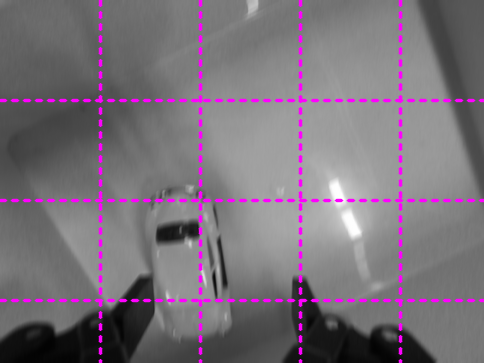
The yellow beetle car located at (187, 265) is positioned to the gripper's left.
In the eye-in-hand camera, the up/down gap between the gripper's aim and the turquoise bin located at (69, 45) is 12.4 cm up.
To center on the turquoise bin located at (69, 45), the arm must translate left.
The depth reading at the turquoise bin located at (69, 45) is 13.0 cm.
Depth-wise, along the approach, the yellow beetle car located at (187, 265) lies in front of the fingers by 1.1 cm.
